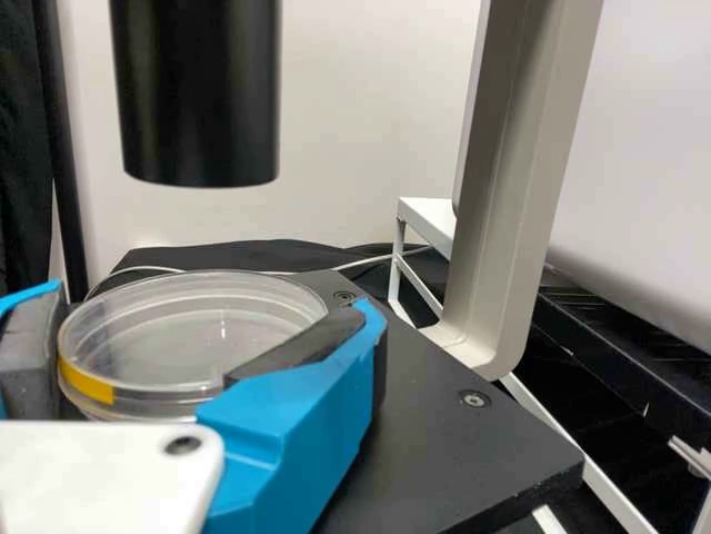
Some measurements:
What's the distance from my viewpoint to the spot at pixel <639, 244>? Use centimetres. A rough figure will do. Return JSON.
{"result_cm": 28}

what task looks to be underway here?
placing or picking up a petri dish

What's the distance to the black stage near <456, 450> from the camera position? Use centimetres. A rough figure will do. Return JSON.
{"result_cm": 16}

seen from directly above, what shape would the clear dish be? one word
Circular

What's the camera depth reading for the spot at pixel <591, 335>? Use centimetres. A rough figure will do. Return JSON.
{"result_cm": 31}

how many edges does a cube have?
A cube has 12 edges.

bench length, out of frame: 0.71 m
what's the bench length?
0.71 m

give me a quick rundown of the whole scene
A gripper with blue and dark grey fingers is holding a clear lidded dish with a strip of yellow tape on its side. The dish is over a flat black platform, with a black cylinder hanging above and a grey upright behind. There's a pale wall, some black cloth and a white metal frame in the background.

